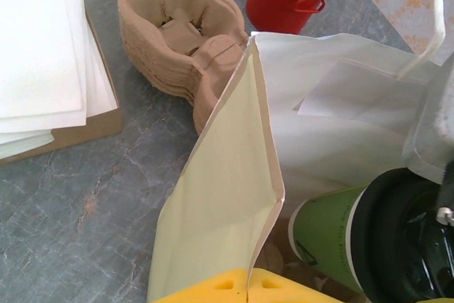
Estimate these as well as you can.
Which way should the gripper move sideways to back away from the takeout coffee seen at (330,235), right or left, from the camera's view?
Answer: left
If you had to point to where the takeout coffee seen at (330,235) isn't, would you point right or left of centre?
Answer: left
